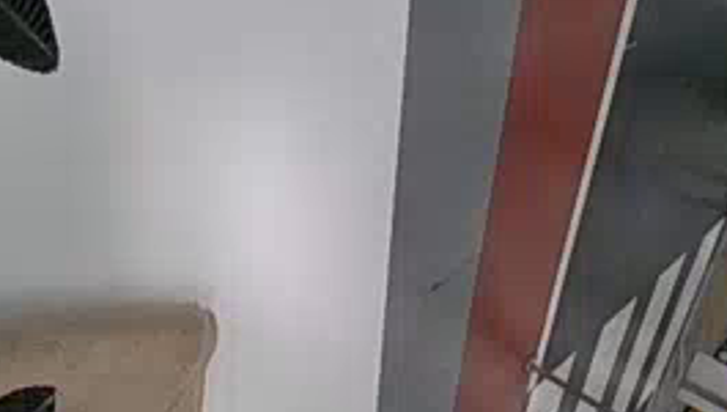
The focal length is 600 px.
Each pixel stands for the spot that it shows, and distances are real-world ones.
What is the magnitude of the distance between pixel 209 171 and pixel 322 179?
112 mm

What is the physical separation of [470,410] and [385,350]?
1161 millimetres

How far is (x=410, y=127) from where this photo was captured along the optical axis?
1.944 meters

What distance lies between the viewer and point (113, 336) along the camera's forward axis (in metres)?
0.363

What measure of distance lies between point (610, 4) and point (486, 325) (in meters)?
1.531

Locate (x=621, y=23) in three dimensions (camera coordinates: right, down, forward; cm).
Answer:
(112.1, -80.0, 277.6)

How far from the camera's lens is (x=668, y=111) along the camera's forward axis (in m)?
3.656

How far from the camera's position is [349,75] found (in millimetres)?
468

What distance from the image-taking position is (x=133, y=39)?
330 mm

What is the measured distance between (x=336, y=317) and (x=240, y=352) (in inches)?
4.50

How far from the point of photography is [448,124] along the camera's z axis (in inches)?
82.37

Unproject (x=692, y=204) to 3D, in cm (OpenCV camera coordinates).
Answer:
(251.1, -0.3, 486.6)

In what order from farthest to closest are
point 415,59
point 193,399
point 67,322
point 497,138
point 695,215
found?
point 695,215
point 497,138
point 415,59
point 193,399
point 67,322

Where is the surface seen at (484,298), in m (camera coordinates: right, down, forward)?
(0.550, 0.431, 2.830)

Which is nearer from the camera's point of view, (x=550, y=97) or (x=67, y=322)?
(x=67, y=322)

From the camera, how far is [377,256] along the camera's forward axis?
58.7 centimetres

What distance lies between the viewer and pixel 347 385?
0.640 meters

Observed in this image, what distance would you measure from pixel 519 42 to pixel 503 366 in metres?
1.879

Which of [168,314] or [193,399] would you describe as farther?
[193,399]

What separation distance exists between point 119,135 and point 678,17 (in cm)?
348.2

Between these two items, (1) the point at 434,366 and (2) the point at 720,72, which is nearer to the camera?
(1) the point at 434,366

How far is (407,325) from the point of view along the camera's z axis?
241.0 centimetres

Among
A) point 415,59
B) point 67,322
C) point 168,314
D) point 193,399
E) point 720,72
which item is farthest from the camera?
point 720,72
